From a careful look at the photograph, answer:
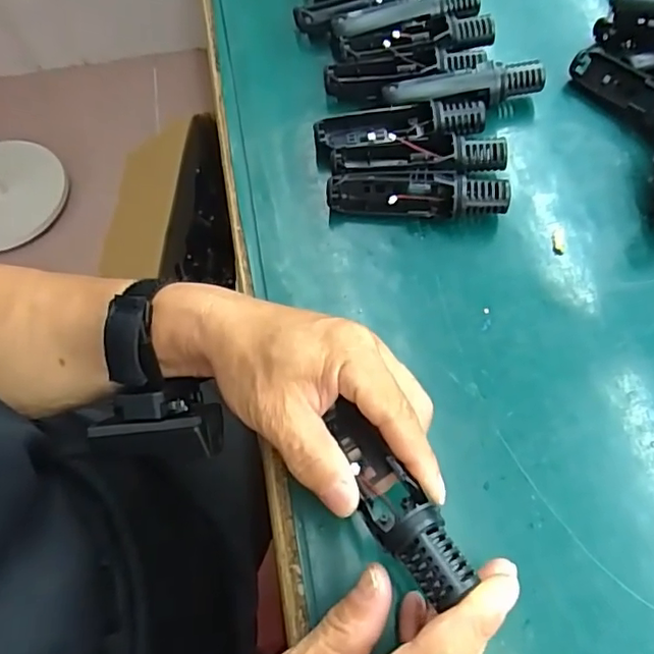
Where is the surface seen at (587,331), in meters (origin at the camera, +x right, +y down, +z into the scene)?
(0.167, 0.003, 0.360)

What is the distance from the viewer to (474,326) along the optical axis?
36.6 centimetres

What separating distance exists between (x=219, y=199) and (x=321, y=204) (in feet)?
2.25

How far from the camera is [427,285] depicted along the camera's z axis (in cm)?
38.3

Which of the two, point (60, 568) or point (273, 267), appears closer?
point (60, 568)

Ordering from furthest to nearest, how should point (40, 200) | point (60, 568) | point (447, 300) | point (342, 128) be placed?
point (40, 200)
point (342, 128)
point (447, 300)
point (60, 568)

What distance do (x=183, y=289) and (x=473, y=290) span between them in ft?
0.60

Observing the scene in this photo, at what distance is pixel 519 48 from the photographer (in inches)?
18.42

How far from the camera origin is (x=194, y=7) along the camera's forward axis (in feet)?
4.79

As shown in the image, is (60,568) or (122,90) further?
(122,90)

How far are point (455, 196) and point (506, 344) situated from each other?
4.04 inches

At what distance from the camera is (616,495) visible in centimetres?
32.1

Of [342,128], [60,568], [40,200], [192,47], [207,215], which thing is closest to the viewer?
[60,568]

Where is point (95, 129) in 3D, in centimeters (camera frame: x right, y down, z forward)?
(-59.0, -50.6, 151.8)

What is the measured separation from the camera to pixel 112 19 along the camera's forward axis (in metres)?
1.53

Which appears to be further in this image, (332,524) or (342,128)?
(342,128)

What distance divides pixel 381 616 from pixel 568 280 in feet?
0.79

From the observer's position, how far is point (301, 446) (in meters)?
0.28

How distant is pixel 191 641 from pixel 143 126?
4.371ft

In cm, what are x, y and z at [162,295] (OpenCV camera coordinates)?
(-8.8, -1.7, 31.9)

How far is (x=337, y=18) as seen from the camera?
453mm

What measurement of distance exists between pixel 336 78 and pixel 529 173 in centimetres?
16.3

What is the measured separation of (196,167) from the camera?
1064mm
